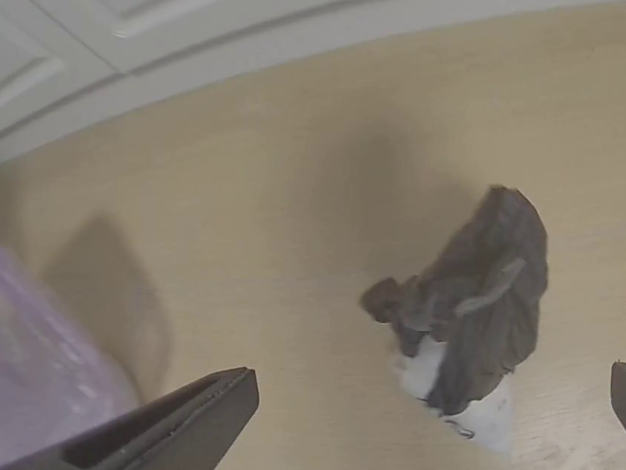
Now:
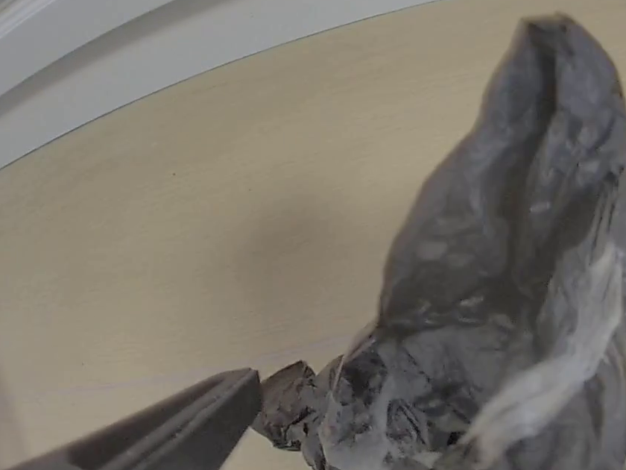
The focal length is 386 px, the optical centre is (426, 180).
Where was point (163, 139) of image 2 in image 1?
[286, 107]
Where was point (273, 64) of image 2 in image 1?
[372, 57]
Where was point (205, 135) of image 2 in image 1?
[320, 109]
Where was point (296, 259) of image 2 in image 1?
[387, 209]
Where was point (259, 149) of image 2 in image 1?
[363, 127]
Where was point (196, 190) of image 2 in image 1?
[315, 151]
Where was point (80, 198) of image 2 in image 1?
[217, 146]
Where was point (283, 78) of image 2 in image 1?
[380, 71]
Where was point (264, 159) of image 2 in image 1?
[366, 135]
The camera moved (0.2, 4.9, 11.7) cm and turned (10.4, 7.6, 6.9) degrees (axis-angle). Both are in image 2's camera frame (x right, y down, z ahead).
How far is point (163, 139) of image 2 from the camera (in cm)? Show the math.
Same point in image 1: (286, 107)
Lens distortion: too large to triangulate
Depth by eye ≈ 28.4 cm
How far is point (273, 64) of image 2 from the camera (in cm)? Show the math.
Same point in image 1: (372, 57)
Lens distortion: too large to triangulate
Depth by eye ≈ 31.1 cm
